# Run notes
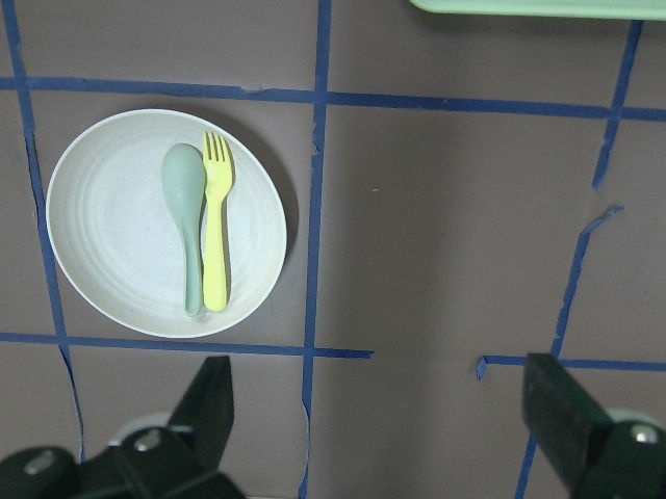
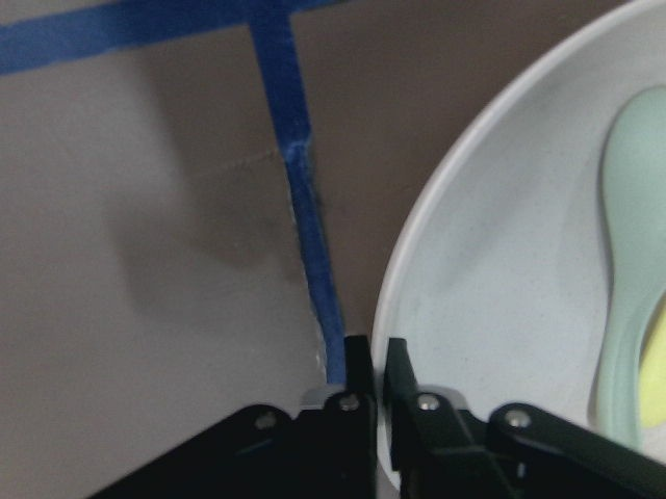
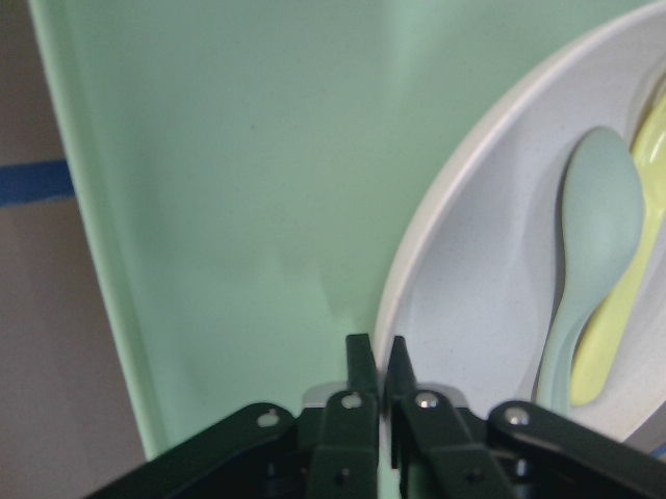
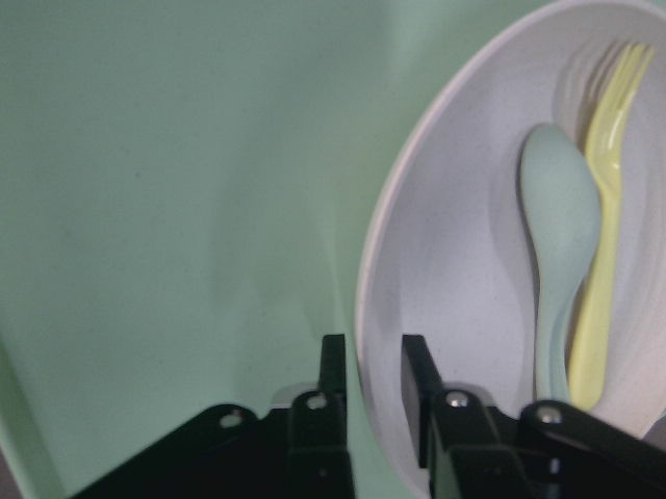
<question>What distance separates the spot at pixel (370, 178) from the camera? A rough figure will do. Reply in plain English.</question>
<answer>Depth: 6 inches.</answer>
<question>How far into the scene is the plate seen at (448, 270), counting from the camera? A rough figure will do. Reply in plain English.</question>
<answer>7 inches or so.</answer>
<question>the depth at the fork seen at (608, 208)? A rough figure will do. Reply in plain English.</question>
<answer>I'd estimate 8 inches.</answer>
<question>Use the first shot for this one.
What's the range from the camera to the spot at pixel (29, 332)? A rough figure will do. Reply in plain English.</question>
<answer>The camera is 18 inches from the spot at pixel (29, 332).</answer>
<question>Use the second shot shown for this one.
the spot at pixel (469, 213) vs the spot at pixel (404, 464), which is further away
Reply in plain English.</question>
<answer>That's the spot at pixel (469, 213).</answer>
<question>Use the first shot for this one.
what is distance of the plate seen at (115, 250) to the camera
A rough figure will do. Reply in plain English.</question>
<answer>Approximately 17 inches.</answer>
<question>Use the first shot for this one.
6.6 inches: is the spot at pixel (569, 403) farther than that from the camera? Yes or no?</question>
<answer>no</answer>
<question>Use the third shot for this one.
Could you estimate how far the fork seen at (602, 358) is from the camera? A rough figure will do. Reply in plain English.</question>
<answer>It's about 10 inches away.</answer>
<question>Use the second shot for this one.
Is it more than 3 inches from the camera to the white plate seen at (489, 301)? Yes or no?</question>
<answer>yes</answer>
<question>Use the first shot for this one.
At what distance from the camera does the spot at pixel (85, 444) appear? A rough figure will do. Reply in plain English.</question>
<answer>Estimated at 20 inches.</answer>
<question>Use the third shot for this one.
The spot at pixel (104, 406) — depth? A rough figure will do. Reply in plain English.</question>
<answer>It's about 6 inches away.</answer>
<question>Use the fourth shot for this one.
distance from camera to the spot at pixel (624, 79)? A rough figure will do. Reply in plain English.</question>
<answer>Around 7 inches.</answer>
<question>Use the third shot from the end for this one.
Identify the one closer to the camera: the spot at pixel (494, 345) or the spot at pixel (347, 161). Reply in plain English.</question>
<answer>The spot at pixel (347, 161).</answer>
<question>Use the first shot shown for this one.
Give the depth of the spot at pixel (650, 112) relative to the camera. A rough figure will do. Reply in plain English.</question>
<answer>It's 15 inches away.</answer>
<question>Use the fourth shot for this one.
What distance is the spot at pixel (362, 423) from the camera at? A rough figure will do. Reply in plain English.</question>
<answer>It's about 7 inches away.</answer>
